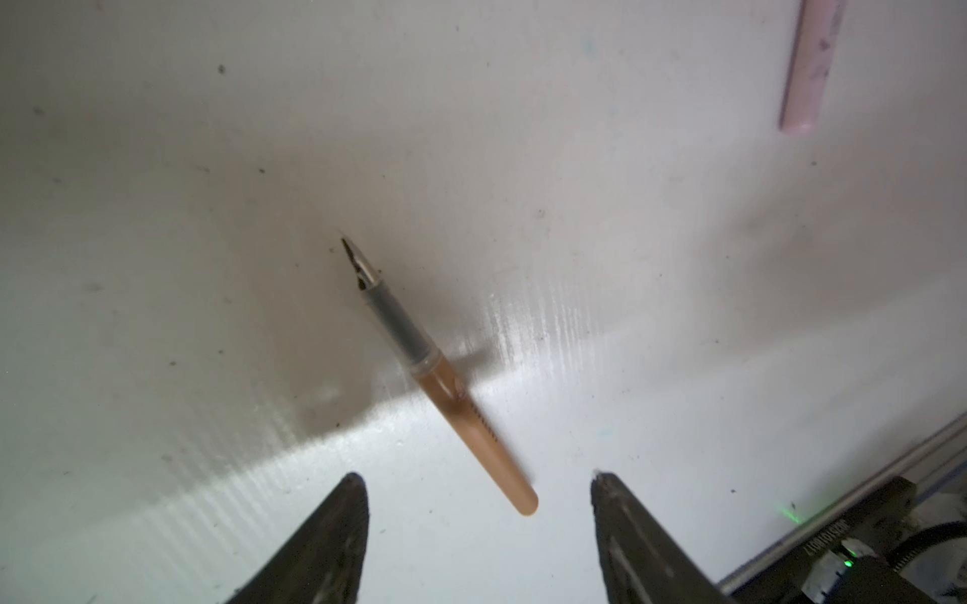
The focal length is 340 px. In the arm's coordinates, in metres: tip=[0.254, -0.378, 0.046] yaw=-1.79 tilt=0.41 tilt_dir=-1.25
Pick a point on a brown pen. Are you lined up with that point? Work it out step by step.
Brown pen: at (441, 382)
Spot straight below the gripper: (451, 433)
Error right in the image ≈ -0.003 m
Error up in the image ≈ 0.020 m
Image right, in the arm's axes = (cos(yaw), sin(yaw)) = (cos(-1.79), sin(-1.79)) = (-0.217, -0.976)
Image up, in the arm's axes = (-sin(yaw), cos(yaw)) = (0.976, -0.217)
Move = error right · image right + error up · image up = -0.003 · (-0.217, -0.976) + 0.020 · (0.976, -0.217) = (0.020, -0.001) m
New position = tip + move = (0.254, -0.378) + (0.020, -0.001) = (0.274, -0.379) m
Distance to move = √(0.020² + (-0.001)²) = 0.02002 m
Lined up (within 0.02 m)? 0.02002 ≥ 0.02, so no
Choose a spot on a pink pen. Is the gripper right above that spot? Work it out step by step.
Pink pen: at (821, 19)
Spot straight below the gripper: (451, 433)
Error right in the image ≈ 0.134 m
Error up in the image ≈ 0.132 m
Image right, in the arm's axes = (cos(yaw), sin(yaw)) = (cos(-1.79), sin(-1.79)) = (-0.217, -0.976)
Image up, in the arm's axes = (-sin(yaw), cos(yaw)) = (0.976, -0.217)
Move = error right · image right + error up · image up = 0.134 · (-0.217, -0.976) + 0.132 · (0.976, -0.217) = (0.100, -0.159) m
New position = tip + move = (0.254, -0.378) + (0.100, -0.159) = (0.354, -0.537) m
Distance to move = √(0.100² + (-0.159)²) = 0.188 m
Lined up (within 0.02 m)? 0.188 ≥ 0.02, so no
